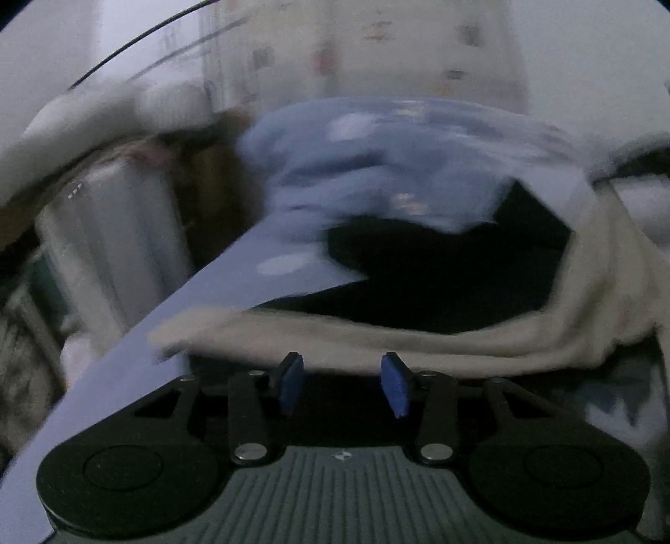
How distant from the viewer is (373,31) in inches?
33.15

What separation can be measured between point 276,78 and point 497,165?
932mm

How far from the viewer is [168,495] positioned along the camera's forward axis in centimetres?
4.0

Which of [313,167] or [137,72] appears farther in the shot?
[137,72]

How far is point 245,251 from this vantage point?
59.9 cm

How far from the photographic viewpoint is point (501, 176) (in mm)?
488

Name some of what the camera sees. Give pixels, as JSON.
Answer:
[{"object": "black garment", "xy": [440, 276]}, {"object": "beige garment", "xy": [461, 339]}]

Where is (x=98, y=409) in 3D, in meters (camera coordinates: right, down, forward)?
(-0.270, 0.136, 0.233)

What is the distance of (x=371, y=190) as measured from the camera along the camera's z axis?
0.564 meters

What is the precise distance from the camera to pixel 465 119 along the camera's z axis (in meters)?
0.636

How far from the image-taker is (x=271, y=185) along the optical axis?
751 millimetres

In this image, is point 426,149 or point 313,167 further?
point 313,167

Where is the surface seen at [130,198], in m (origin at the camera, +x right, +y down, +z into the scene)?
(-0.570, -0.224, 0.639)

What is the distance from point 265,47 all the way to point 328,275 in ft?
3.500

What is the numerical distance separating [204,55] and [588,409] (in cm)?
155.5

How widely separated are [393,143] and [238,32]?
0.999 meters

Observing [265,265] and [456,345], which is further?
[265,265]

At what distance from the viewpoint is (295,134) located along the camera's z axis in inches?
25.56
